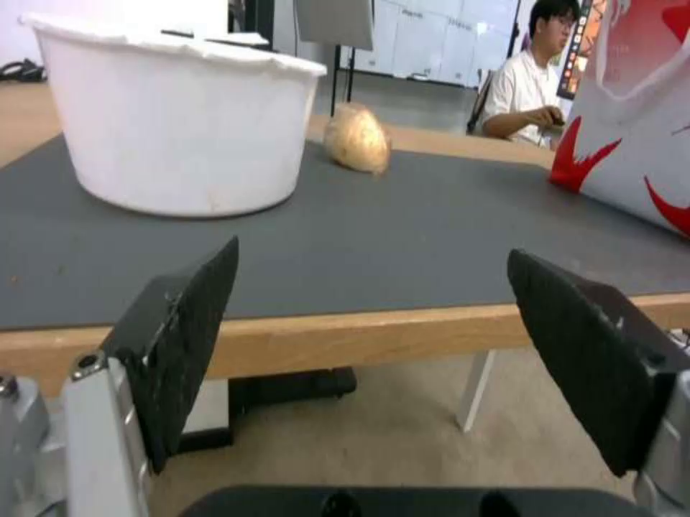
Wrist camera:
please estimate depth for the bowl located at <172, 122>
(in inches)
9.9 in
From the camera, how far is point <552, 397> (inches)?
58.0 in
For this image, is the camera closer to point <505, 138> or not, when compared with point <70, 327>? Write 1 for yes and 0 for no.
0
